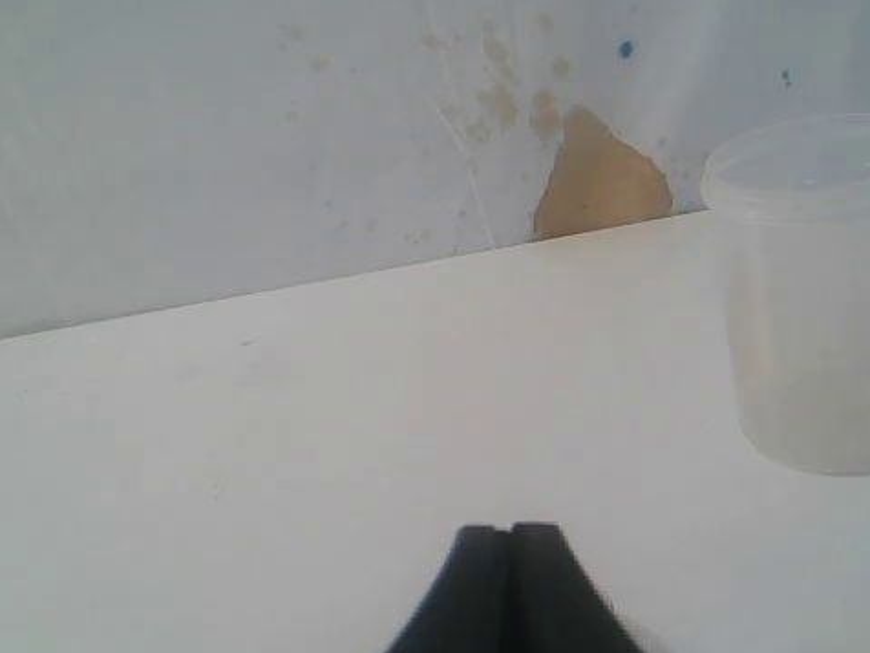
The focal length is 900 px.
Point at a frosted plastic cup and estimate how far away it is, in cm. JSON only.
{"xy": [814, 196], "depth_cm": 34.4}
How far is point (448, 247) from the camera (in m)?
0.70
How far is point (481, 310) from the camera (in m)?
0.62
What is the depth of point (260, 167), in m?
0.66
